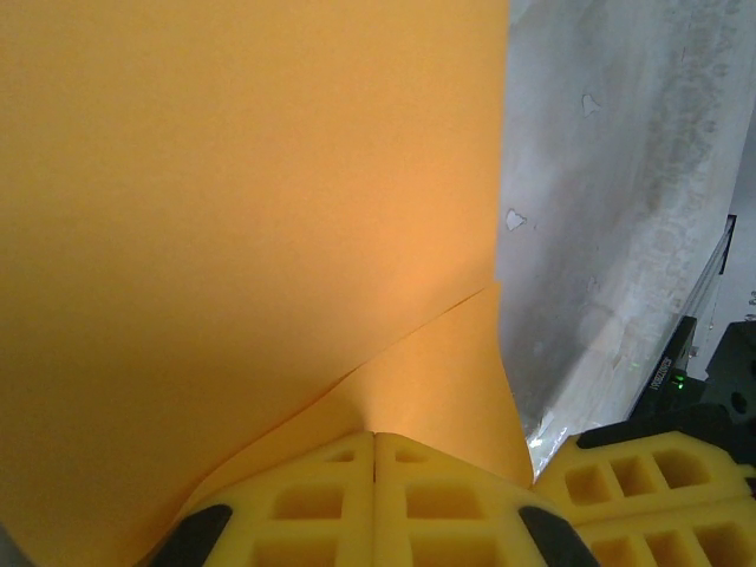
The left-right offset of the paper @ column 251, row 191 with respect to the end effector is 1.7 cm left.
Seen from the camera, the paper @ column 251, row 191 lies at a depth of 6.2 cm.
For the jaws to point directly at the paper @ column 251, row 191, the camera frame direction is up.
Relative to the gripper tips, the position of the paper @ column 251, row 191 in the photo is higher.
